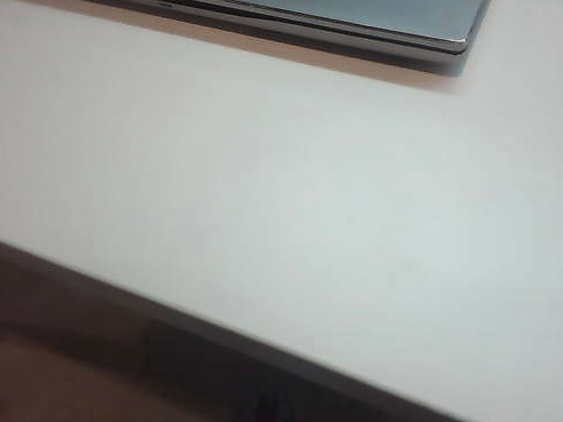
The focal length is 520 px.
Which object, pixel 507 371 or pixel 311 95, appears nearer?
pixel 507 371

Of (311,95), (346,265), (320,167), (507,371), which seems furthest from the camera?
(311,95)

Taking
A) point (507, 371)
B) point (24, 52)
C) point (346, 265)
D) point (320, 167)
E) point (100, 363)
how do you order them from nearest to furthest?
point (507, 371) → point (346, 265) → point (320, 167) → point (24, 52) → point (100, 363)

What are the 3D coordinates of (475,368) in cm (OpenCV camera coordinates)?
(6.3, 5.2, 16.7)

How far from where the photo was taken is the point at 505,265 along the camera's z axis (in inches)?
7.30

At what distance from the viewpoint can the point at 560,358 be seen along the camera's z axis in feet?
0.541

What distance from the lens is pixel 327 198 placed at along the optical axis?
21.4 cm

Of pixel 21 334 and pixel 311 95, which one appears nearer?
pixel 311 95

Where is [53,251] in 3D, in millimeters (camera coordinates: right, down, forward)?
(-92, 16, 218)

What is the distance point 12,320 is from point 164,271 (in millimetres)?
977

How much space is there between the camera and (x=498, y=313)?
6.94 inches

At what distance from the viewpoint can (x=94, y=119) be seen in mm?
259

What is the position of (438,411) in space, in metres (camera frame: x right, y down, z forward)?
(0.050, 0.063, 0.162)

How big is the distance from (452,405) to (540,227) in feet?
0.252

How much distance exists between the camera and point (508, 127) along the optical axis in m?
0.220

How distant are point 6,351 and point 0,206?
3.021ft

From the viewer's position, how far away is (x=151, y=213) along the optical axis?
0.728 ft

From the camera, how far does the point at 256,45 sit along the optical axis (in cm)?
27.4

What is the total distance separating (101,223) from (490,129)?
0.170 meters

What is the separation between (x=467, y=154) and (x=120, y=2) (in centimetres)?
21.4

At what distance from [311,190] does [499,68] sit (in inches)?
4.38

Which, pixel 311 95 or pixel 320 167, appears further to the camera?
pixel 311 95

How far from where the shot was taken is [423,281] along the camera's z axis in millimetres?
187
